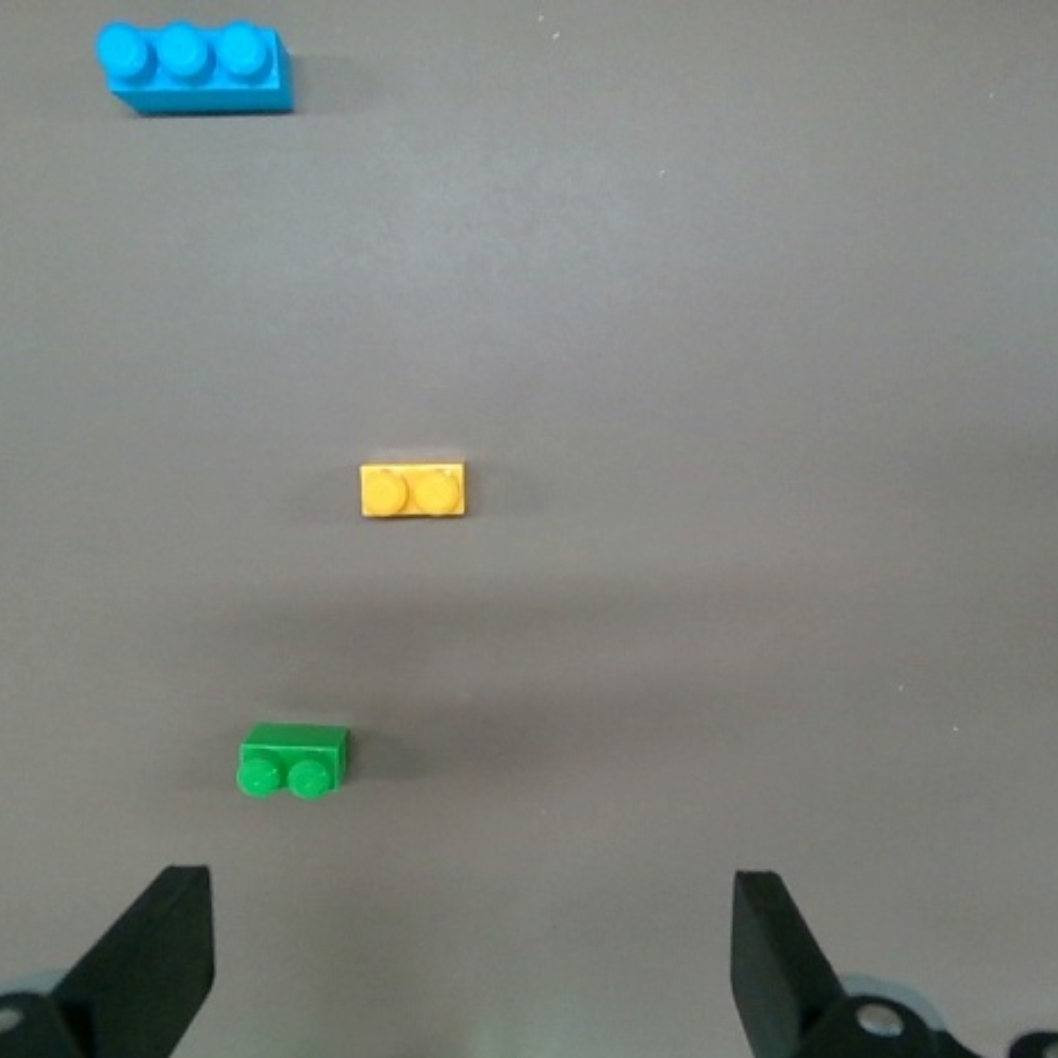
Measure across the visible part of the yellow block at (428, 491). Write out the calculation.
True size ≈ 6.2 cm
Edges: (362, 491), (465, 491)
Size in pixels = 465 − 362 = 103 px
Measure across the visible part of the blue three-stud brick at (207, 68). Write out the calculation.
True size ≈ 9.9 cm
Edges: (103, 68), (290, 68)
Size in pixels = 290 − 103 = 187 px
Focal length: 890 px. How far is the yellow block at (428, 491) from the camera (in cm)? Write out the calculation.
Distance from the camera = focal length × true size ÷ size in pixels = 890 × 6.2 ÷ 103 = 53.6 cm
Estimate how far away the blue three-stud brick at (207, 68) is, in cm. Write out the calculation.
Distance from the camera = focal length × true size ÷ size in pixels = 890 × 9.9 ÷ 187 = 47.1 cm
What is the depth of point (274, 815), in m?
0.62
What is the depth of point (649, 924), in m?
0.65
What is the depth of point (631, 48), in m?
0.53
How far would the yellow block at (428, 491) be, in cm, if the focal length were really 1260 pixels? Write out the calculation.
Distance from the camera = focal length × true size ÷ size in pixels = 1260 × 6.2 ÷ 103 = 75.8 cm
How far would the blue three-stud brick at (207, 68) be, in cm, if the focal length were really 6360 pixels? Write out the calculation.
Distance from the camera = focal length × true size ÷ size in pixels = 6360 × 9.9 ÷ 187 = 336.7 cm
